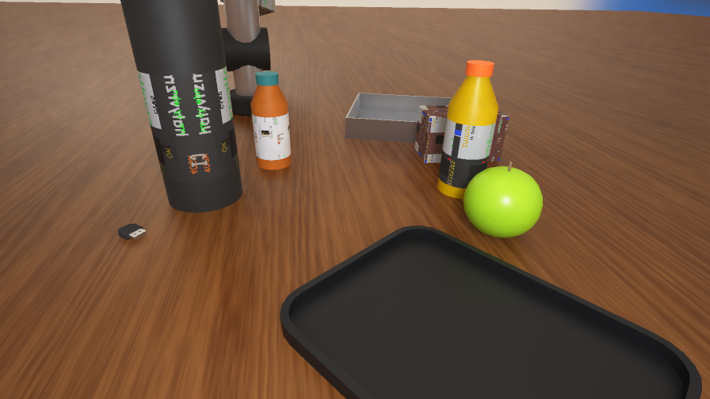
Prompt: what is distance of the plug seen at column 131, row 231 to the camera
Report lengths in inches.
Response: 15.9 in

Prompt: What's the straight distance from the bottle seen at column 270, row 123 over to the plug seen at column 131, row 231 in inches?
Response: 8.6 in

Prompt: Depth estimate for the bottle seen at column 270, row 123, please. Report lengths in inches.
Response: 20.8 in

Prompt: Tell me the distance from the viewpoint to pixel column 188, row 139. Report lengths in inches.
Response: 16.2 in

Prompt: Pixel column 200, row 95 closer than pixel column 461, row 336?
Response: No

